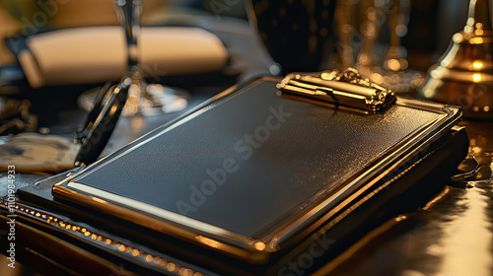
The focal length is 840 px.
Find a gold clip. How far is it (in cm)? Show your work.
Location: (337, 91)
Edges: (277, 84), (394, 99)
Span in the image = sqrt((394 - 277)**2 + (99 - 84)**2) = 118 px
Actual span ~ 8.5 cm
Depth = focal length * actual span / span in the image = 840 * 8.5 / 118 = 60.5 cm
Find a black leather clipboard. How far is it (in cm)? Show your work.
Location: (254, 169)
Edges: (56, 198), (458, 118)
Span in the image = sqrt((458 - 56)**2 + (198 - 118)**2) = 410 px
Actual span ~ 24.9 cm
Depth = focal length * actual span / span in the image = 840 * 24.9 / 410 = 51.0 cm
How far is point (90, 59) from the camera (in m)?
0.859
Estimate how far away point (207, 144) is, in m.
0.543
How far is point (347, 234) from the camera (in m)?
0.478
